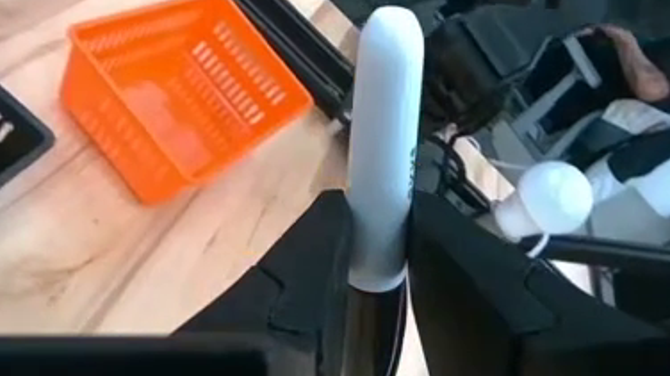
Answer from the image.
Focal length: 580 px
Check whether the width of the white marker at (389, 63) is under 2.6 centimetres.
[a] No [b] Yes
[b]

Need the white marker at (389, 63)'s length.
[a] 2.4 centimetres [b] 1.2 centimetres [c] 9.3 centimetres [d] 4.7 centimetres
[d]

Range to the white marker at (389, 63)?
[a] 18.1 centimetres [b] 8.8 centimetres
[b]

